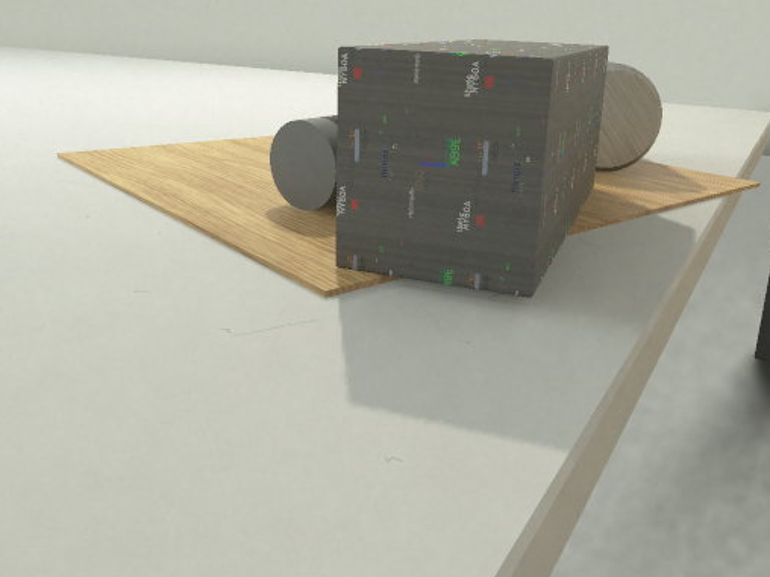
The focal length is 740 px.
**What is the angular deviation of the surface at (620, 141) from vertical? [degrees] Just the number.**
0

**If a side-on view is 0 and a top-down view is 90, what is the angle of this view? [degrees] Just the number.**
21

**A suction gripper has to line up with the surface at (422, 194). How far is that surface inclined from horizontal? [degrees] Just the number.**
90

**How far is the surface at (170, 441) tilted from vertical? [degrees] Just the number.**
90

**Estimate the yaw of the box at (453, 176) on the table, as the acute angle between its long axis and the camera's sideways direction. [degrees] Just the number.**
68

